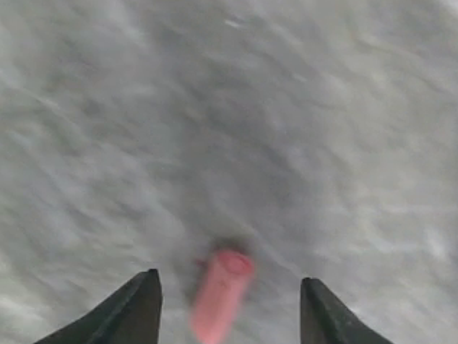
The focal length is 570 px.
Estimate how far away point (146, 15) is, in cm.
12.3
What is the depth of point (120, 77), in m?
0.131
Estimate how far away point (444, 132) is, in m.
0.150
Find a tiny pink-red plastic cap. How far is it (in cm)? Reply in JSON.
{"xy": [230, 272], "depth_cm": 17.1}
